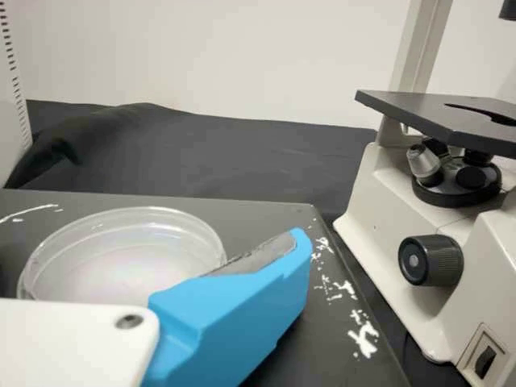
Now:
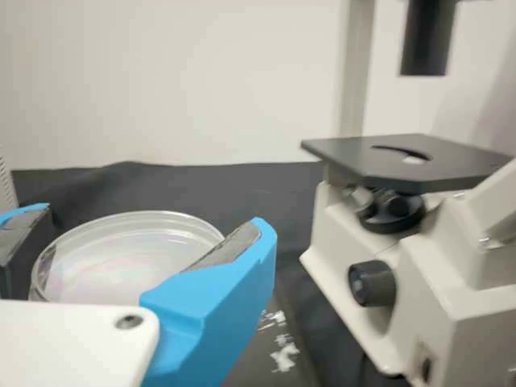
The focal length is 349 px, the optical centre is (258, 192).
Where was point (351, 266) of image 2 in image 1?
[407, 239]
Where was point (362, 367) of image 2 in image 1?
[404, 347]
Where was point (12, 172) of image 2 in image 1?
[27, 101]
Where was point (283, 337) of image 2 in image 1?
[356, 314]
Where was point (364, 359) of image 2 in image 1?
[407, 339]
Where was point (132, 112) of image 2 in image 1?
[156, 50]
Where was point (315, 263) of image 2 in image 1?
[351, 230]
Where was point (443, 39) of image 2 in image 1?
out of view
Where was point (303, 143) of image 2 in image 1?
[360, 92]
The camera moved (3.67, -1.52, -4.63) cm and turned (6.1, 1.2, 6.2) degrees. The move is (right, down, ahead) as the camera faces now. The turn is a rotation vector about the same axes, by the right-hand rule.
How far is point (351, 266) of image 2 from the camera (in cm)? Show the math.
Match in image 1: (407, 239)
Lens distortion: small
Without the rotation = (407, 239) rotated by (-6.1, -1.2, -6.2) degrees = (407, 261)
Shift in x = 407 − 351 = 56 px
Pixels from centre = 407 − 258 = 149 px
Depth = (focal length × move right − pixels from centre × move ahead) / shift = (349 × 3.67 − 149 × (-4.63)) / 56 = (1280.83 − (-689.87)) / 56 = 1970.7 / 56 = 35.2 cm
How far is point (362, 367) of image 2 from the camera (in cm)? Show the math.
Match in image 1: (404, 347)
Lens distortion: small
Without the rotation = (404, 347) rotated by (-6.1, -1.2, -6.2) degrees = (421, 375)
Shift in x = 421 − 362 = 59 px
Pixels from centre = 421 − 258 = 163 px
Depth = (focal length × move right − pixels from centre × move ahead) / shift = (349 × 3.67 − 163 × (-4.63)) / 59 = (1280.83 − (-754.69)) / 59 = 2035.52 / 59 = 34.5 cm
